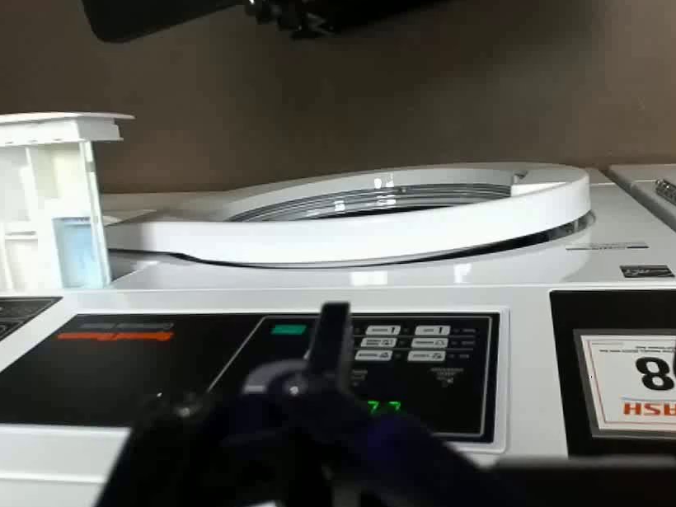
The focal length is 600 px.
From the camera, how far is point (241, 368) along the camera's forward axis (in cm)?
40.6

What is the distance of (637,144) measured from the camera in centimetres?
125.4

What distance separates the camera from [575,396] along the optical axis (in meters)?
0.33

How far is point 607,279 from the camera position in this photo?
484mm

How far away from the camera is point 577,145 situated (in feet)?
4.23

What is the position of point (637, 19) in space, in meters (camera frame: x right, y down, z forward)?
(0.621, -0.486, 1.203)

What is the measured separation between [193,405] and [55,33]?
5.710 feet

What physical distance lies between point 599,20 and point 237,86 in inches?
32.73

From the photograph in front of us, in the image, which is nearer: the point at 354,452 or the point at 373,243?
the point at 354,452

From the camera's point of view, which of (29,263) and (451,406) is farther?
(29,263)

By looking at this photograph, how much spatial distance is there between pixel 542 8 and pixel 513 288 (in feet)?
3.24

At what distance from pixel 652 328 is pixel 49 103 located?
1646 mm

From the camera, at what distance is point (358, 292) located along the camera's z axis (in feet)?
1.65

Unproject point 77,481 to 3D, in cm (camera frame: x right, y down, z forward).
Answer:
(-12.8, 11.3, 31.3)

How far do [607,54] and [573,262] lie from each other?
0.89 meters

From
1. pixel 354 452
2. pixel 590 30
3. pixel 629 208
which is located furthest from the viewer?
pixel 590 30

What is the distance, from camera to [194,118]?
1.53 m

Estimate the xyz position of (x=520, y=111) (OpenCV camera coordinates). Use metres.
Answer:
(0.404, -0.314, 1.306)

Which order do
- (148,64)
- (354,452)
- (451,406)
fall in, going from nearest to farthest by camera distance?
1. (354,452)
2. (451,406)
3. (148,64)

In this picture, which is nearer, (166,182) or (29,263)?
(29,263)

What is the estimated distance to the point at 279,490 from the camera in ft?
0.39

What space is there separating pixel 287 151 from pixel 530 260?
1003mm

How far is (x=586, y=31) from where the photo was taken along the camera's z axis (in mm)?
1235
